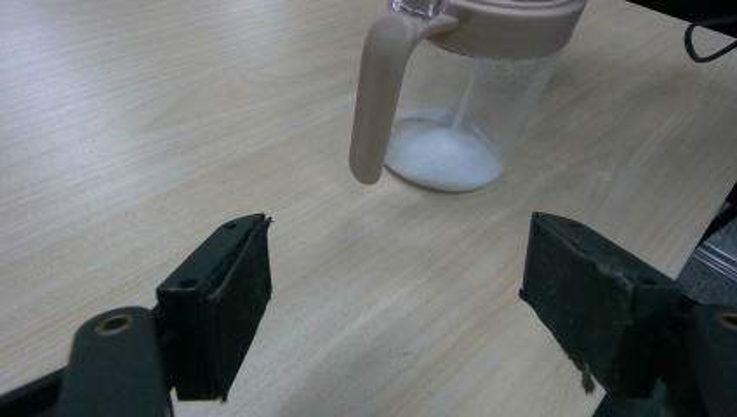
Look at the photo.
the jug at (x=461, y=96) observed depth = 16.1 centimetres
distance from camera to point (x=581, y=18) = 38.5 centimetres
point (x=86, y=169) depth = 18.9 centimetres
